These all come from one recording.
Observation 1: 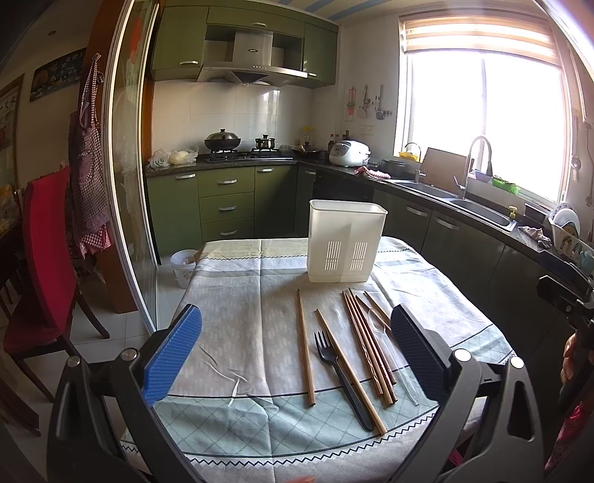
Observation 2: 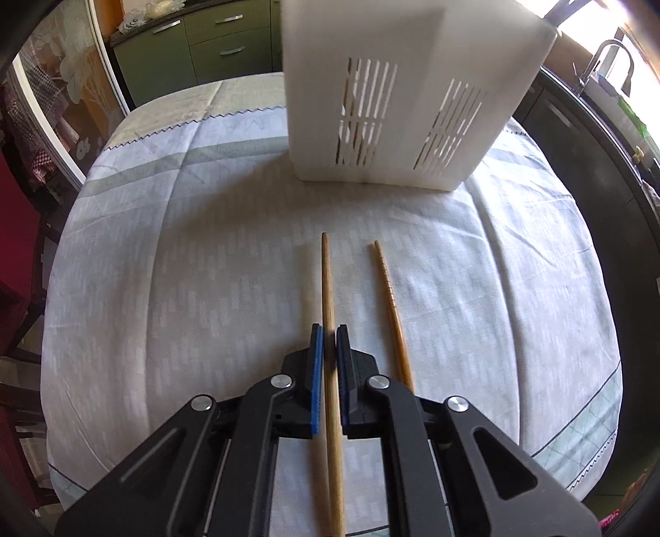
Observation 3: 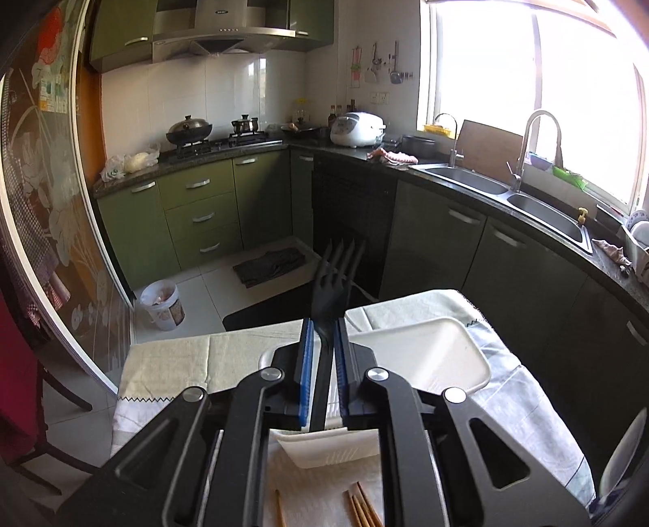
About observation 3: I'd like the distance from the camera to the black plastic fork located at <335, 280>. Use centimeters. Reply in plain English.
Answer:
Along the camera's viewing axis, the black plastic fork located at <335, 280> is 13.1 cm out.
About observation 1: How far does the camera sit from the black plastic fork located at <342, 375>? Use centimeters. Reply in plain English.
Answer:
The black plastic fork located at <342, 375> appears at a camera distance of 26.3 cm.
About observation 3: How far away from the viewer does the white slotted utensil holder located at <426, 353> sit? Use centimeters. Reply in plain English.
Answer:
Seen from the camera, the white slotted utensil holder located at <426, 353> lies at a depth of 15.4 cm.
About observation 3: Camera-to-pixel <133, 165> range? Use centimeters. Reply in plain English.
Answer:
The range from the camera to pixel <133, 165> is 111.3 cm.
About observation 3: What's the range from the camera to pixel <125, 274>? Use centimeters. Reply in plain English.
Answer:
The distance between the camera and pixel <125, 274> comes out to 122.8 cm.
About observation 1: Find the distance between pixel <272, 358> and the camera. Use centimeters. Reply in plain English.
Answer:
By my estimate, pixel <272, 358> is 29.1 cm from the camera.
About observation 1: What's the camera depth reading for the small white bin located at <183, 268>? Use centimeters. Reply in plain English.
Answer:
Looking through the camera, the small white bin located at <183, 268> is about 140.3 cm away.
